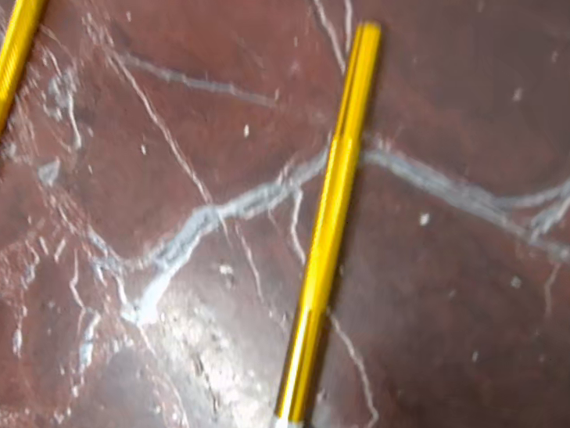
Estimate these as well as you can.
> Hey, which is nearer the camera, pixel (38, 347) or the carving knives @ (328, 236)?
carving knives @ (328, 236)
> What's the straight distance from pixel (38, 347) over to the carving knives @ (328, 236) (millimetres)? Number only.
98
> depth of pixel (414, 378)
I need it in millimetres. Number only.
134
